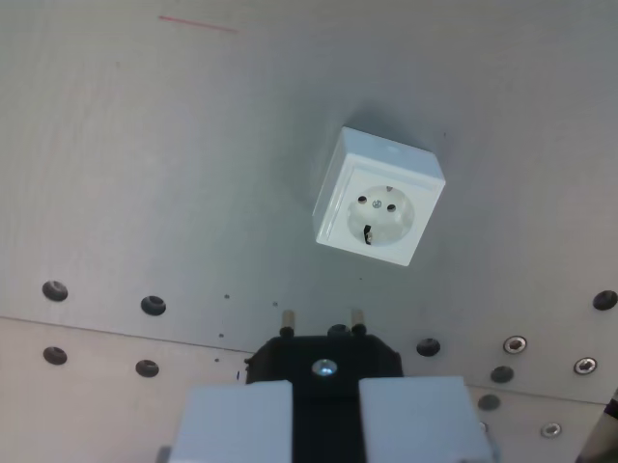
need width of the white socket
I'd say 69 mm.
